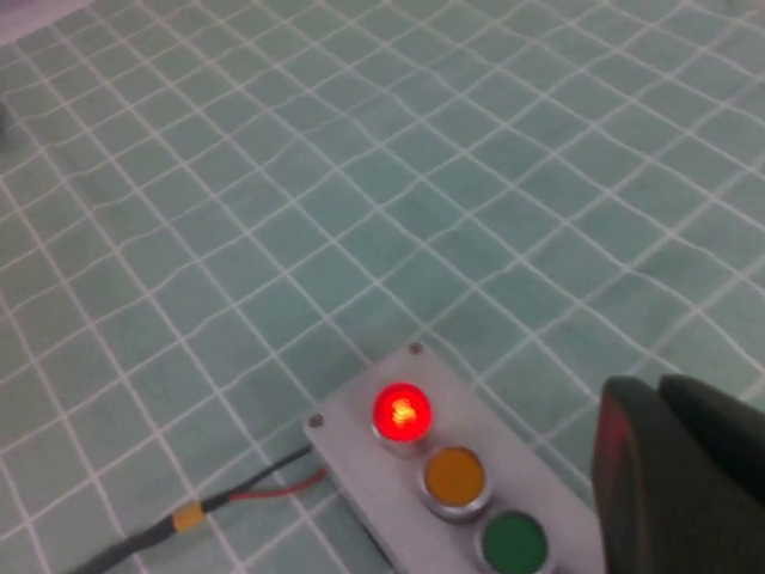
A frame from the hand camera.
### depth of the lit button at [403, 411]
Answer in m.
About 0.322m.

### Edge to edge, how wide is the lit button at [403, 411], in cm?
About 2.6cm.

